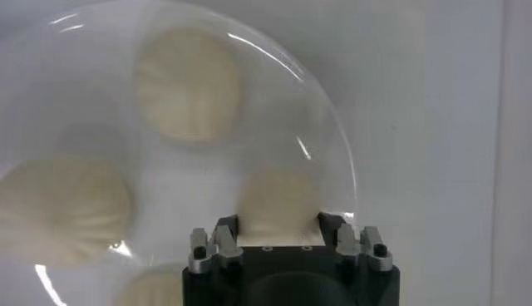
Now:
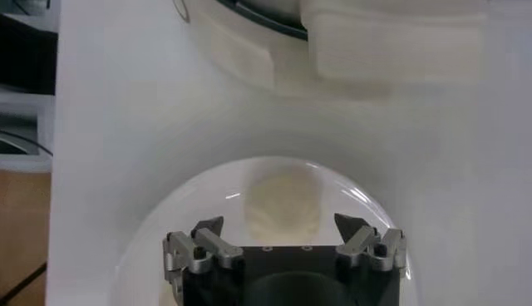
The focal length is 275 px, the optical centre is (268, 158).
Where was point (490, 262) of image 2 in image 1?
[435, 164]
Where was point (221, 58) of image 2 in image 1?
out of view
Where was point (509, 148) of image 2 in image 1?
[460, 39]
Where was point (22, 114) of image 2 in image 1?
out of view
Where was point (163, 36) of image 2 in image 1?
out of view
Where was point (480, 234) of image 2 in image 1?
[427, 132]
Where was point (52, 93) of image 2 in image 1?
out of view
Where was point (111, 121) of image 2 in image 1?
out of view
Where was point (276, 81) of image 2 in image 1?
out of view
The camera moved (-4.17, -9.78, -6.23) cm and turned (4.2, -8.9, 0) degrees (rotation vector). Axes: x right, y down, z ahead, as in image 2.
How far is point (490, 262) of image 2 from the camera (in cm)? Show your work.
Match in image 1: (435, 164)
Lens distortion: small
Corrected for the turn = (435, 164) rotated by (-4.2, 8.9, 0) degrees = (501, 186)
Shift in y = 186 − 262 = -76 px
Pixels from centre = 186 − 158 = 28 px
Depth = (focal length × move down − pixels from centre × move ahead) ÷ shift = (275 × (-9.78) − 28 × (-6.23)) ÷ (-76) = (-2689.5 − (-174.44)) ÷ (-76) = -2515.06 ÷ (-76) = 33.1 cm
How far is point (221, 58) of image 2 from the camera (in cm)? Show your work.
Match in image 1: out of view, so can't triangulate
Depth ≈ 30.1 cm
